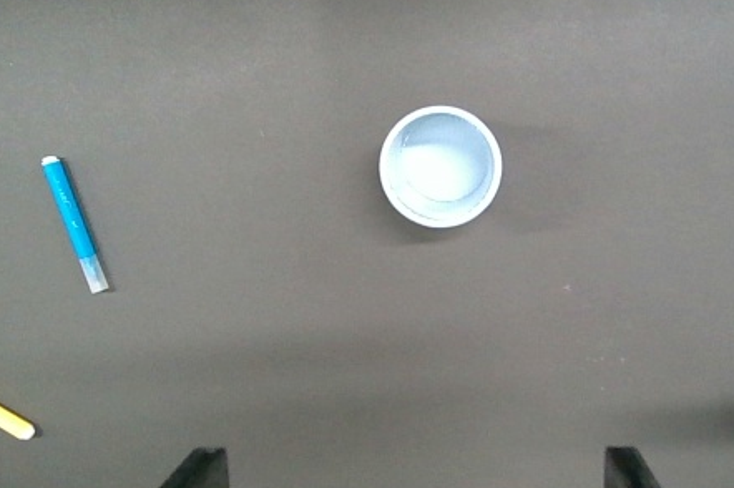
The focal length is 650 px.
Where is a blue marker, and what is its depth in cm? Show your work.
Pixel: (77, 223)
Opposite edges: (48, 156), (100, 290)
Span in pixels = √((100 - 48)² + (290 - 156)²) = 144 px
Real span ≈ 13.5 cm
Distance from the camera = focal length · real span / span in pixels = 650 · 13.5 / 144 = 60.9 cm
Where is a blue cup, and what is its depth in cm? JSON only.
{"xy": [439, 166], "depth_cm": 57.2}
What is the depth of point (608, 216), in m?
0.577
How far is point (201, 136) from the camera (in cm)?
58.9
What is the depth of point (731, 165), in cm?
56.3
